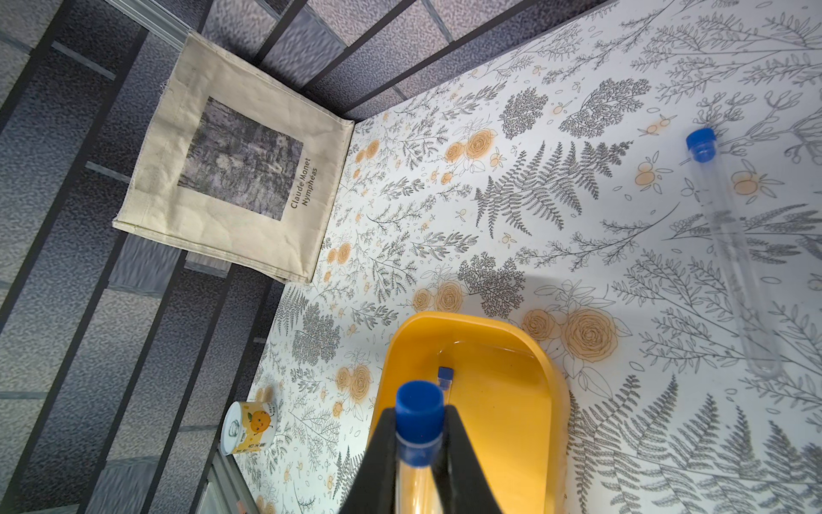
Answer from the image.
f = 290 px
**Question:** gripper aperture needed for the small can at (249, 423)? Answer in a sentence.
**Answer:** That'd be about 8.8 cm.

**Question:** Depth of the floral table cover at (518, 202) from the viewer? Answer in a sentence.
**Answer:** It's roughly 31.4 cm from the lens.

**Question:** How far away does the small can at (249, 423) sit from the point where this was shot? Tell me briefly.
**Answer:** 47.3 cm.

